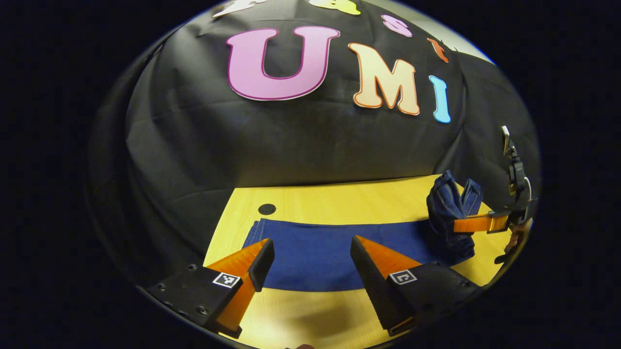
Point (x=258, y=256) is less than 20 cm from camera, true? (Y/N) Y
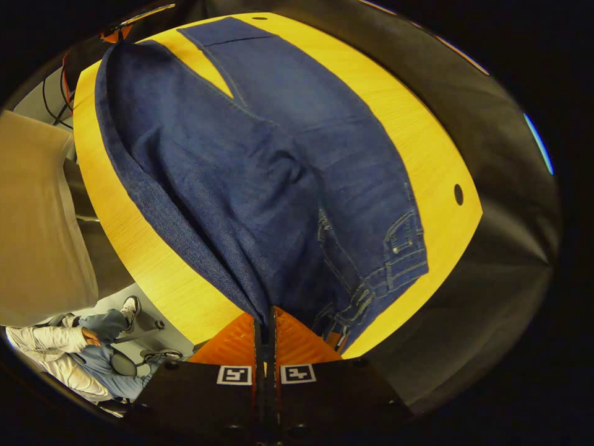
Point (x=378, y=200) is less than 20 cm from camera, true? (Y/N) N
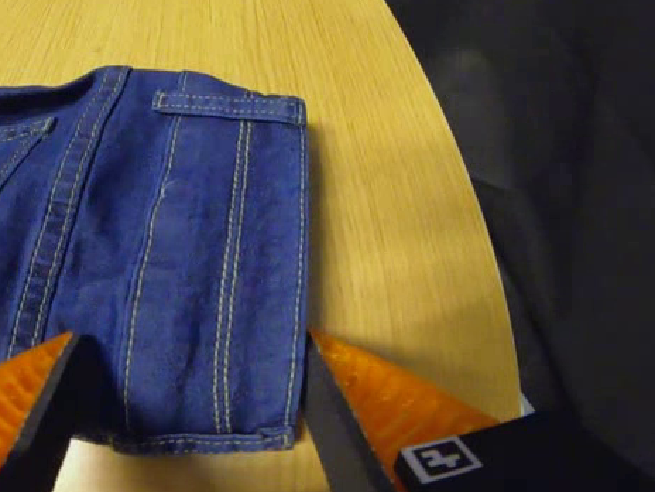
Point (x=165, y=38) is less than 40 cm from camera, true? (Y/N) Y
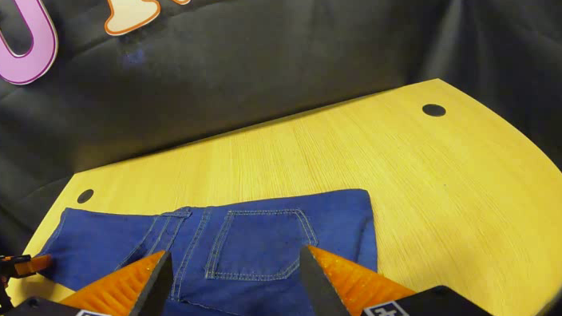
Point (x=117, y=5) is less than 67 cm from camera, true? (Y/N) Y
